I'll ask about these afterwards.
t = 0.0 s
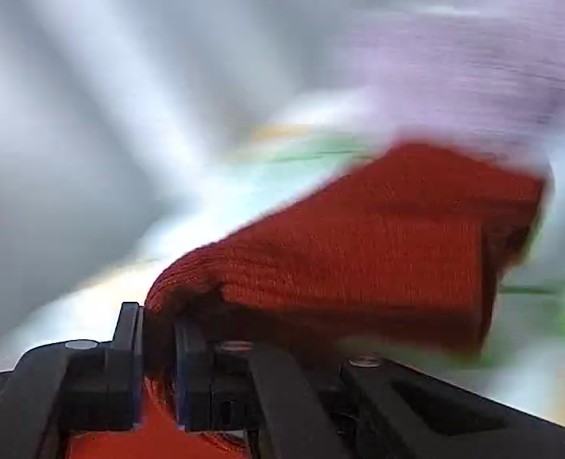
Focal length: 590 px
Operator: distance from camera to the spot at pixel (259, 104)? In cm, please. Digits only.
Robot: 47.8
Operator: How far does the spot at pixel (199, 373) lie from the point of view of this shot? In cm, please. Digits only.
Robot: 9.8
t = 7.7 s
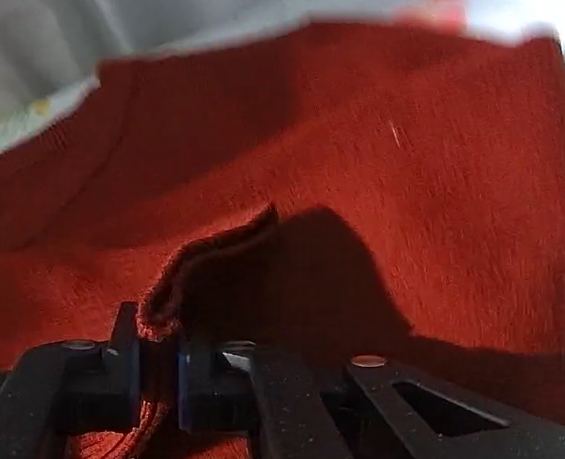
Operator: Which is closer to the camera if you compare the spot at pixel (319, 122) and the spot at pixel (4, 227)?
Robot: spot at pixel (319, 122)
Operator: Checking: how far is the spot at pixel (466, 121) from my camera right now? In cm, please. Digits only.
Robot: 17.2
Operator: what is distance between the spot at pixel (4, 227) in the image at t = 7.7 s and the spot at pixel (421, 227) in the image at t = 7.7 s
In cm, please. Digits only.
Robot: 18.0
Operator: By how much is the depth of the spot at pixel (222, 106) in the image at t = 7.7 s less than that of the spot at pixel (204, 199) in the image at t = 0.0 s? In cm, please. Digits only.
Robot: 27.5
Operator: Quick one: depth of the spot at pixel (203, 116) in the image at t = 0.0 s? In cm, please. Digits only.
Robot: 46.5
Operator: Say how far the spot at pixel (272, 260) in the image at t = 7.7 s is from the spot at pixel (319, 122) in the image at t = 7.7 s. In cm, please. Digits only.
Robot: 6.0
